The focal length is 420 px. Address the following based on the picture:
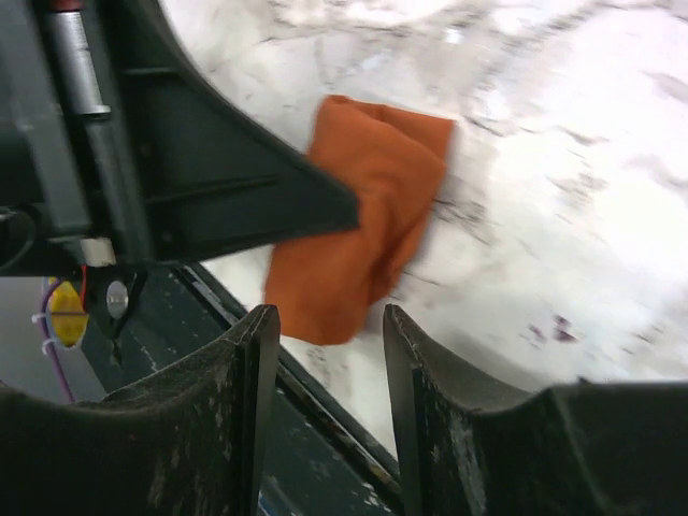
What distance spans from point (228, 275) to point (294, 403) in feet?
0.29

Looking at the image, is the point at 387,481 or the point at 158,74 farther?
the point at 387,481

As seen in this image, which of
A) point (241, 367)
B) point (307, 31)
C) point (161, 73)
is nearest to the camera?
point (241, 367)

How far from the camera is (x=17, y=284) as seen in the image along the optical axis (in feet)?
1.45

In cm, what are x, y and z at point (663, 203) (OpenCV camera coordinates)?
(10.7, -1.9, 14.1)

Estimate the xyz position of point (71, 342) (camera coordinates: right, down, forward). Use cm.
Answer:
(-24.8, 7.3, 37.5)

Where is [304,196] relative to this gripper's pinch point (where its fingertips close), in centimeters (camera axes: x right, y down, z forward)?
(-1.1, -4.4, 1.3)

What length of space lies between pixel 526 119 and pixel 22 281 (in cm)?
50.0

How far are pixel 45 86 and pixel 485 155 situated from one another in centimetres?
15.4

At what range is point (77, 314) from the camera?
369 millimetres

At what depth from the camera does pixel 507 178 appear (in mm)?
170

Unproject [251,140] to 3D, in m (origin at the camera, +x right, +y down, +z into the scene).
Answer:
(-0.034, -0.043, 0.150)

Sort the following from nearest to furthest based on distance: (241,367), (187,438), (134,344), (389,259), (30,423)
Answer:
1. (30,423)
2. (187,438)
3. (241,367)
4. (389,259)
5. (134,344)

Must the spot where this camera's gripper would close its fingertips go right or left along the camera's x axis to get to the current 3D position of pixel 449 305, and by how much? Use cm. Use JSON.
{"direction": "right", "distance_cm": 5.0}

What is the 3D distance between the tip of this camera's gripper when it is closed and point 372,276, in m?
0.04

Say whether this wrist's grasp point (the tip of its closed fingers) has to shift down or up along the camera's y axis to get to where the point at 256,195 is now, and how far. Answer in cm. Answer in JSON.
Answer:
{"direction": "up", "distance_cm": 4.4}

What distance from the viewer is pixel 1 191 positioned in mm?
139

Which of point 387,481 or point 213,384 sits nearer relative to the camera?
point 213,384

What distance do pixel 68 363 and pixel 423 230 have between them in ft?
1.18

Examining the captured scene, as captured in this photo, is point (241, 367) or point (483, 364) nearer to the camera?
point (241, 367)

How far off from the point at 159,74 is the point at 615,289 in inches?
6.71

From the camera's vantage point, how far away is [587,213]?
0.505 ft

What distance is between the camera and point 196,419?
0.07 metres

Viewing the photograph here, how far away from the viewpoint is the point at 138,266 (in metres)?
0.14

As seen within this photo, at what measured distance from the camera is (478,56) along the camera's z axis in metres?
0.18

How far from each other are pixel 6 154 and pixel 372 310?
15.0 cm

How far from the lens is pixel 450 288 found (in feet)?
0.60
